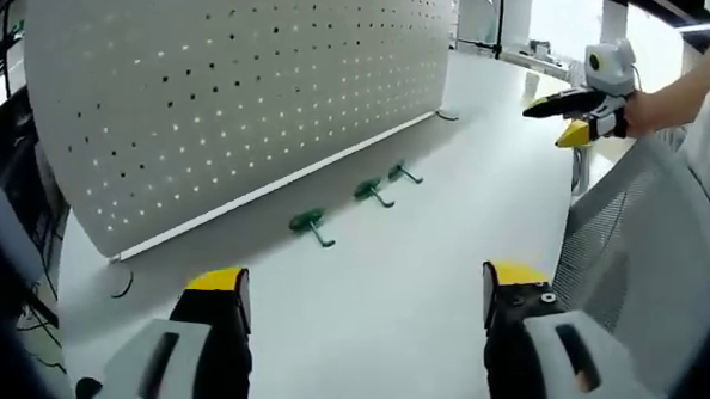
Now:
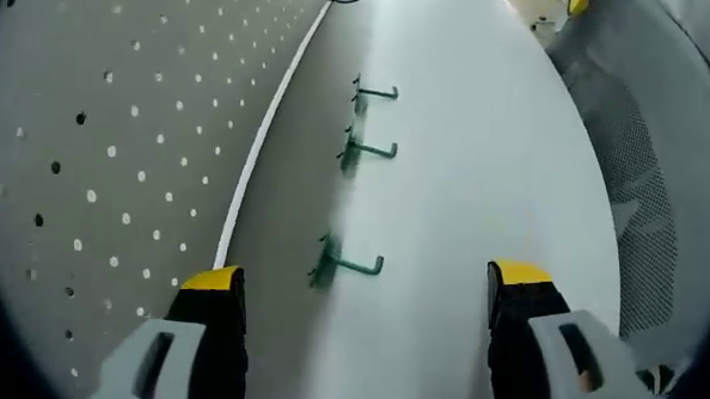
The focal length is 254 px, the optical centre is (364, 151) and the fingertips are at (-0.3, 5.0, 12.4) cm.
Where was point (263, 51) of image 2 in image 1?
[348, 121]
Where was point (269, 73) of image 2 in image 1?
[345, 135]
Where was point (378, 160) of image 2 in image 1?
[378, 204]
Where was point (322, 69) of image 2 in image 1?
[386, 151]
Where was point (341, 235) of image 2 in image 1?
[325, 221]
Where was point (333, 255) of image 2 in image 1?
[313, 224]
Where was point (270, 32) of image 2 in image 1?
[359, 112]
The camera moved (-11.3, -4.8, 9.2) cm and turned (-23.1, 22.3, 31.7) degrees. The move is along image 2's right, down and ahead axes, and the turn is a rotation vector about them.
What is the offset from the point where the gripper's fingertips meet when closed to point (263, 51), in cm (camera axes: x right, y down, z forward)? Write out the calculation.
In image 1: (348, 121)
Lens distortion: too large to triangulate
Depth ≈ 22.5 cm
Right of the camera ≈ -10.0 cm
Down from the camera ≈ -9.9 cm
Offset = (right, down, depth) − fingertips = (-10.0, -9.9, 22.5) − (-0.3, 5.0, 12.4) = (-9.7, -14.9, 10.1) cm
Between the fingers? no
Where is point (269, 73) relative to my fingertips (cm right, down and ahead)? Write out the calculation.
In image 1: (345, 135)
Lens distortion: too large to triangulate
Depth ≈ 24.2 cm
Right of the camera ≈ -9.8 cm
Down from the camera ≈ -8.1 cm
Offset = (right, down, depth) − fingertips = (-9.8, -8.1, 24.2) − (-0.3, 5.0, 12.4) = (-9.5, -13.1, 11.8) cm
Between the fingers? no
